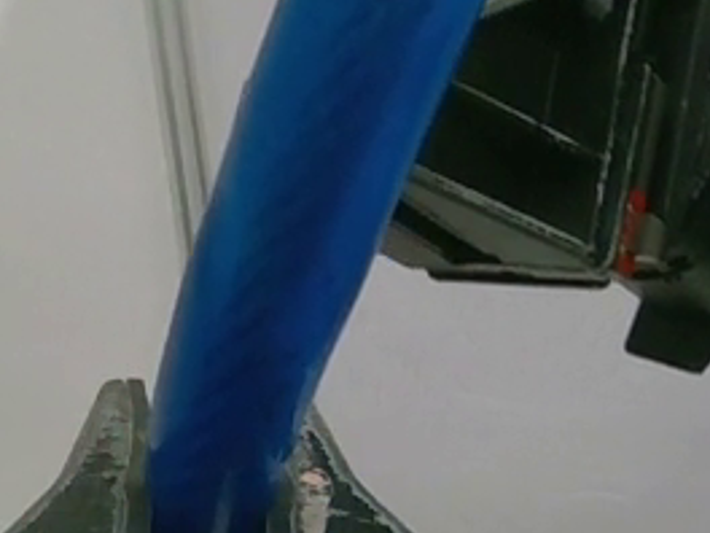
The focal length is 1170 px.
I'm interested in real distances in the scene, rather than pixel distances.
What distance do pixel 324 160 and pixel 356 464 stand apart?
97.4 cm

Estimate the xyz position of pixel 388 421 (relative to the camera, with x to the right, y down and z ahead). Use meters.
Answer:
(0.026, 0.134, 1.019)

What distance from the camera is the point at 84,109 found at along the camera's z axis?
100.4 cm

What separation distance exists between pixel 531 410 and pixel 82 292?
0.39 metres

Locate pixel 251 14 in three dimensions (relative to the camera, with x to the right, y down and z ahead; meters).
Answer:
(-0.098, -0.232, 1.066)

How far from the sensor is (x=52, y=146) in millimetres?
968

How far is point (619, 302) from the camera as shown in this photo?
2.951 ft

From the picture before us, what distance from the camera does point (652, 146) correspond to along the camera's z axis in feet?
0.89

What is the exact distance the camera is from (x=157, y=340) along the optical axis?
106.0cm

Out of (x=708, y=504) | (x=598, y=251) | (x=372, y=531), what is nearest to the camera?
(x=372, y=531)

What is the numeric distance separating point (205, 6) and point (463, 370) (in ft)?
1.37

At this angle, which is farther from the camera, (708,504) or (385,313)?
(385,313)

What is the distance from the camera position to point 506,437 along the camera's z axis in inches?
37.94

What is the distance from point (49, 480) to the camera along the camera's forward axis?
940 millimetres

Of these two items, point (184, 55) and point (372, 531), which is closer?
point (372, 531)

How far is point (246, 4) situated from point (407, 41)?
3.332ft

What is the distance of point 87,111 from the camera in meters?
1.00
